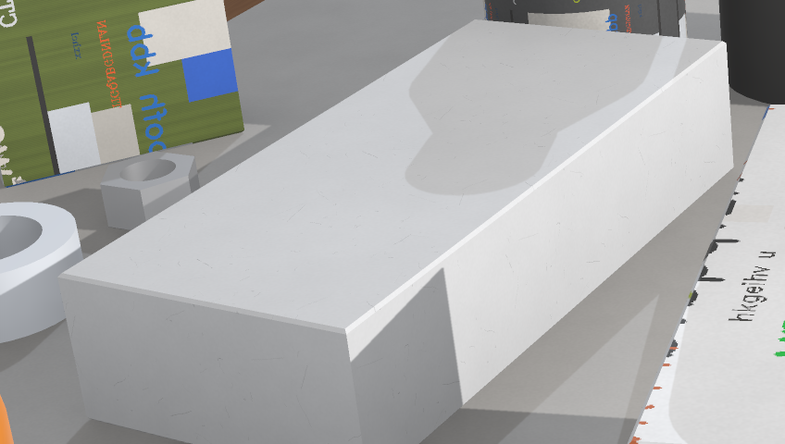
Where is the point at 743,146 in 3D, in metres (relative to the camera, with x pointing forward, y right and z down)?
(0.573, 0.101, -0.022)

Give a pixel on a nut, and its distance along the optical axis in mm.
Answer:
(146, 187), 564 mm

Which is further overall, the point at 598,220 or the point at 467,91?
the point at 467,91

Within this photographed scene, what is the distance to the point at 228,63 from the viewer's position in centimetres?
62.4

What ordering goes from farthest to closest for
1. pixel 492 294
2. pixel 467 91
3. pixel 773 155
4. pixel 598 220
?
pixel 467 91 → pixel 598 220 → pixel 492 294 → pixel 773 155

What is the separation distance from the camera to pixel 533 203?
1.532ft

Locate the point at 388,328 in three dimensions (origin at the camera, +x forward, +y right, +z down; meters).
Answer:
(0.422, -0.001, 0.023)

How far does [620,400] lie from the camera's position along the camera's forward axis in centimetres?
44.7

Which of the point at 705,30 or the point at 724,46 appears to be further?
the point at 705,30

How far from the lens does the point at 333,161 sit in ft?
1.630

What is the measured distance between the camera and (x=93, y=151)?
0.619m

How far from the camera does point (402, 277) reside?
0.429 meters

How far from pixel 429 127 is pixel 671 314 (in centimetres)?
8.0

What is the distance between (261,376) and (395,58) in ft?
0.885

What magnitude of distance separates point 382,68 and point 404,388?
0.259 metres

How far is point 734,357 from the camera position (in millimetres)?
302

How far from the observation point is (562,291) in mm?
484

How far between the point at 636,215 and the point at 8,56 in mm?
205
